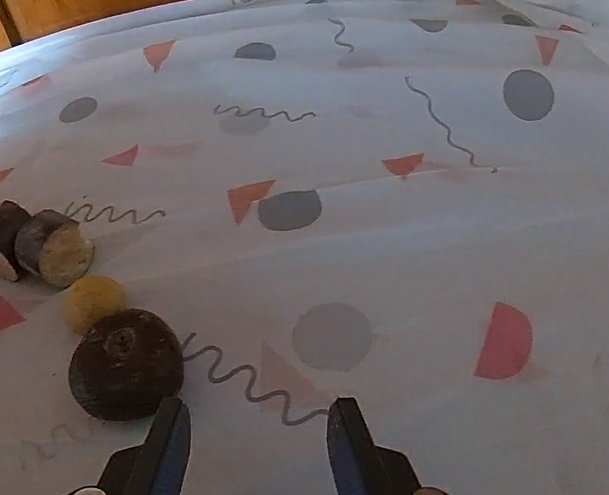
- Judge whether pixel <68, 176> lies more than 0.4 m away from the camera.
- No
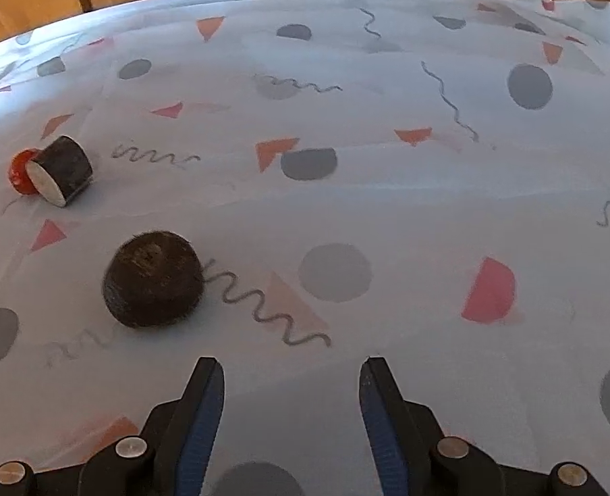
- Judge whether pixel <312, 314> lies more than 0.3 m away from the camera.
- No
